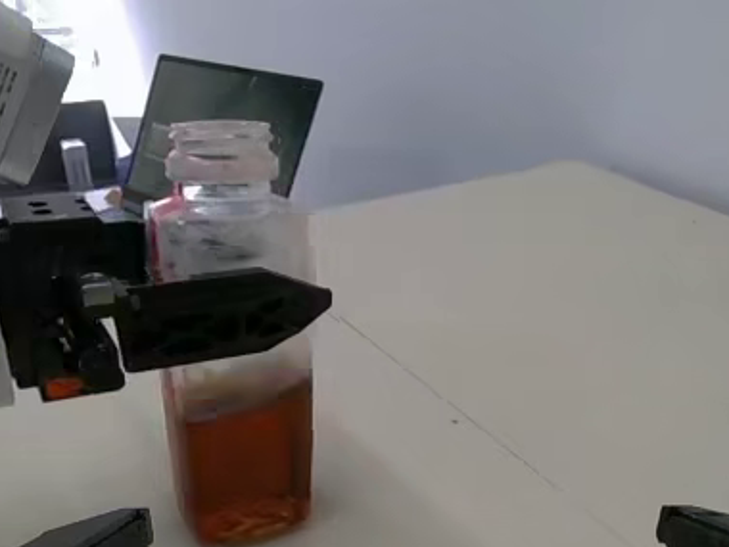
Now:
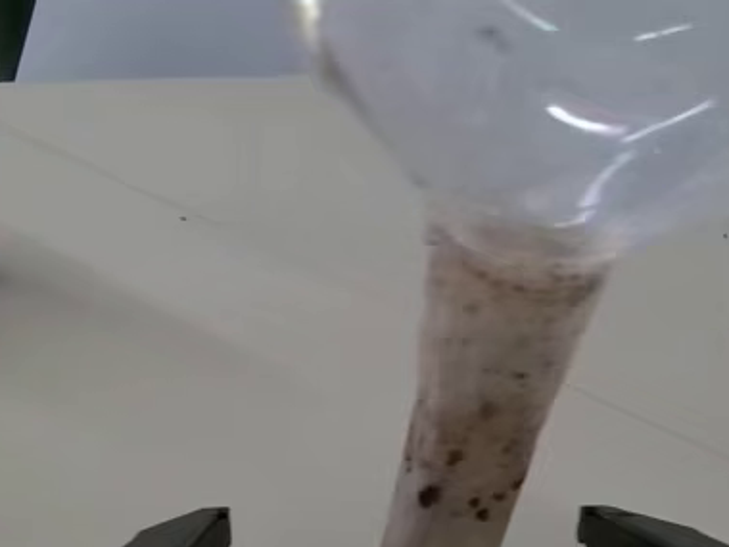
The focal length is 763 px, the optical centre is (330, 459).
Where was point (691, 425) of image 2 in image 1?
out of view
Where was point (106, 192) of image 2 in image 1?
[389, 379]
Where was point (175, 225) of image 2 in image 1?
[444, 424]
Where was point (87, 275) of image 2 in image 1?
[379, 492]
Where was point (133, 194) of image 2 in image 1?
[410, 381]
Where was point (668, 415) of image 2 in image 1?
out of view
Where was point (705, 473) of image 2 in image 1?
out of view
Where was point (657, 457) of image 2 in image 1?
out of view
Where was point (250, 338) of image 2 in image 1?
out of view
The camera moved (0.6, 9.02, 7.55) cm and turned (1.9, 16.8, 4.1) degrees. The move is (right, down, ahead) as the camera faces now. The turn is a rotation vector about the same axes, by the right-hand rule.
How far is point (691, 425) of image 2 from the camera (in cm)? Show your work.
Match in image 1: out of view, so can't triangulate
Depth by eye ≈ 21.1 cm
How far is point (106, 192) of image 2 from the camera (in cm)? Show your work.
Match in image 1: (389, 379)
Lens distortion: small
With the camera's turn undone = (389, 379) rotated by (-1.9, -16.8, -4.1) degrees = (158, 407)
Disparity in y = 407 - 192 = 215 px
Pixels from centre = 407 - 459 = -52 px
Depth = (focal length · move down - pixels from centre · move ahead) / disparity = (763 · 9.02 - (-52) · 7.55) / 215 = (6882.26 - (-392.6)) / 215 = 7274.86 / 215 = 33.8 cm
